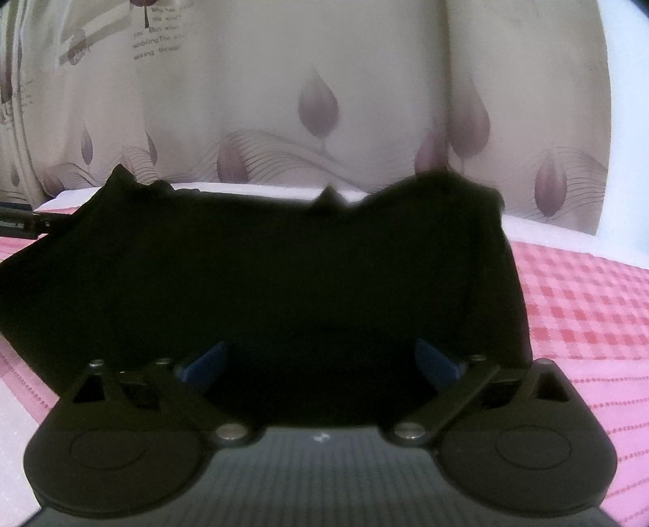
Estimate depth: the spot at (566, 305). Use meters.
0.189 meters from the camera.
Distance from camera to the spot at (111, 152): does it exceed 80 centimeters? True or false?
False.
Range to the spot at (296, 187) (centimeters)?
It's 40.8 centimeters away.
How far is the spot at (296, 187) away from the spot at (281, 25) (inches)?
Somewhere around 9.0 inches.
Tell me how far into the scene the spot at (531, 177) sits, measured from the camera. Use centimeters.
It's 30.9 centimeters away.
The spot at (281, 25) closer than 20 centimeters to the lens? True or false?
False.
